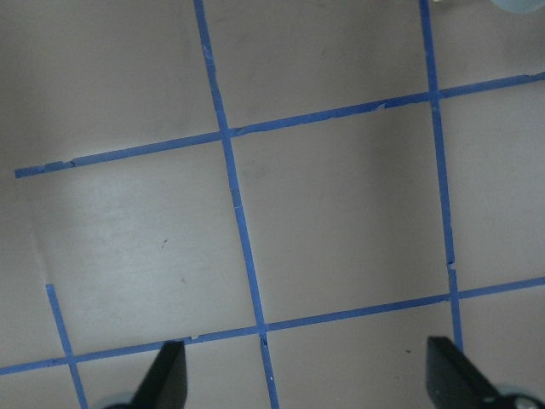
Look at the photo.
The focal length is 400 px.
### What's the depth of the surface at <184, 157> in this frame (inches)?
I'd estimate 17.8 in.

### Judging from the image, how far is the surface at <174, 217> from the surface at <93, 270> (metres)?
Around 0.120 m, point to point.

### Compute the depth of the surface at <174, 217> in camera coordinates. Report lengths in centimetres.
That's 46.5 cm.

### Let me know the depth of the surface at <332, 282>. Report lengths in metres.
Looks like 0.478 m.

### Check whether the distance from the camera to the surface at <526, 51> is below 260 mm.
No

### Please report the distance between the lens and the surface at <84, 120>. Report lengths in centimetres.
Around 44.6 cm.

